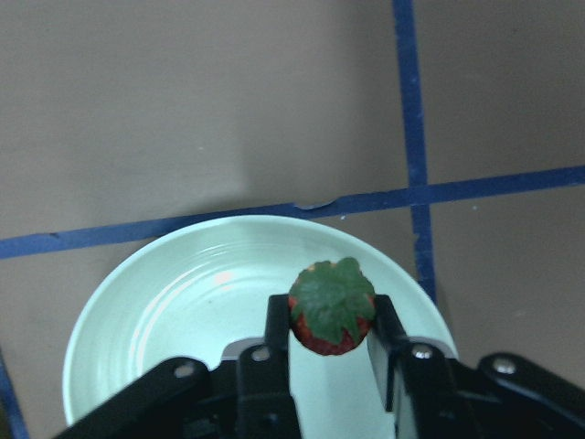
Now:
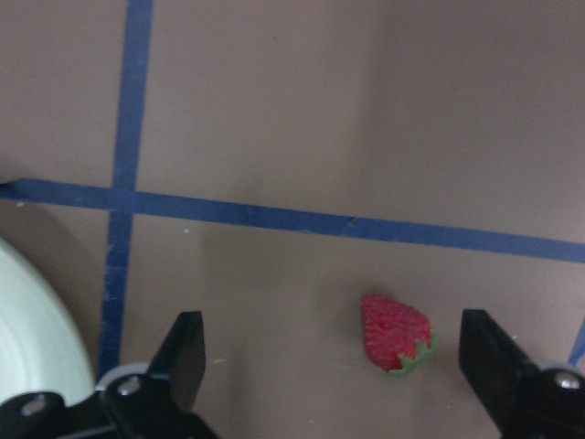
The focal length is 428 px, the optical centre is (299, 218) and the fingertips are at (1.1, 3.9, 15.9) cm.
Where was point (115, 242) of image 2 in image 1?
[419, 231]
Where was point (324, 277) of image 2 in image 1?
out of view
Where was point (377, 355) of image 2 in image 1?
out of view
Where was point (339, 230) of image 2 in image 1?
out of view
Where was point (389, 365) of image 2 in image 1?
out of view
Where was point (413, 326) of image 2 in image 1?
out of view
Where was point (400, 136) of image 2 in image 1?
out of view
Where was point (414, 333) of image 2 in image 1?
out of view
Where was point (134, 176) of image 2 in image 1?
[425, 173]
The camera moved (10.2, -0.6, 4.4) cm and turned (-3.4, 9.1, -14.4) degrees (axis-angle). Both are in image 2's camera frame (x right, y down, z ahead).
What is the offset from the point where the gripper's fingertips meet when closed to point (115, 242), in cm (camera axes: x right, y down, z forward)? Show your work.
In image 1: (419, 231)
Lens distortion: small
With the camera's turn undone = (419, 231) rotated by (3.4, -9.1, 14.4) degrees = (345, 226)
Disparity in x = 345 - 115 = 230 px
Pixels from centre = 345 - 299 = 46 px
Depth = (focal length * move right - pixels from centre * move ahead) / disparity = (428 * 10.2 - 46 * 4.4) / 230 = (4365.6 - 202.4) / 230 = 4163.2 / 230 = 18.1 cm
Right of the camera = (x - centre x) * depth / focal length = (115 - 299) * 18.1 / 428 = -7.8 cm
Down from the camera = (y - centre y) * depth / focal length = (242 - 218) * 18.1 / 428 = 1.0 cm
From the fingertips = (right, down, depth) - fingertips = (-7.8, 1.0, 18.1) - (1.1, 3.9, 15.9) = (-8.9, -2.9, 2.2) cm
Would closing now pinch that exact spot? no
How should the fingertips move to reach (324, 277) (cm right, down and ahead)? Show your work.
In image 1: out of view, so can't triangulate
Estimated depth ≈ 19.8 cm
Right of the camera = (x - centre x) * depth / focal length = (324 - 299) * 19.8 / 428 = 1.2 cm
Down from the camera = (y - centre y) * depth / focal length = (277 - 218) * 19.8 / 428 = 2.7 cm
From the fingertips = (right, down, depth) - fingertips = (1.2, 2.7, 19.8) - (1.1, 3.9, 15.9) = (0.1, -1.2, 3.9) cm
Would closing now pinch that exact spot? no
